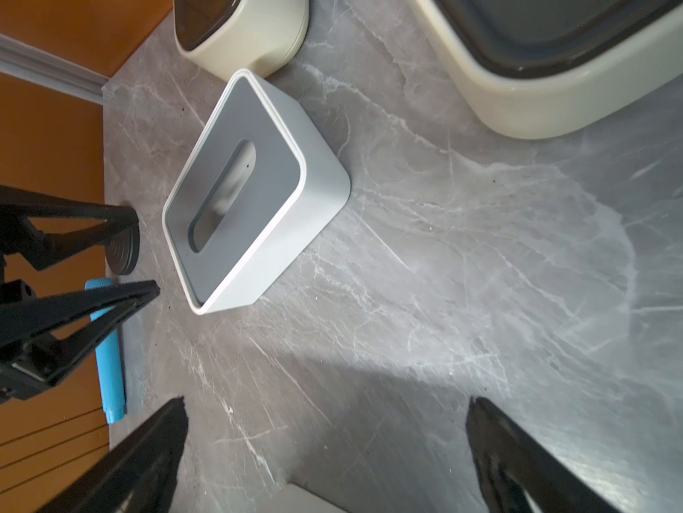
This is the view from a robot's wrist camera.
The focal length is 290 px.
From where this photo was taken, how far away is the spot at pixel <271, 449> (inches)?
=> 11.6 in
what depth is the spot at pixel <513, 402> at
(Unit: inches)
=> 7.1 in
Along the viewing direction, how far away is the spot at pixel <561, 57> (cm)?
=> 10.9 cm
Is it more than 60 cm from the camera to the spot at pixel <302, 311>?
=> no
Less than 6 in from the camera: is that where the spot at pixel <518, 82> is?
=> yes
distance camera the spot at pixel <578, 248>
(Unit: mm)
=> 163 mm
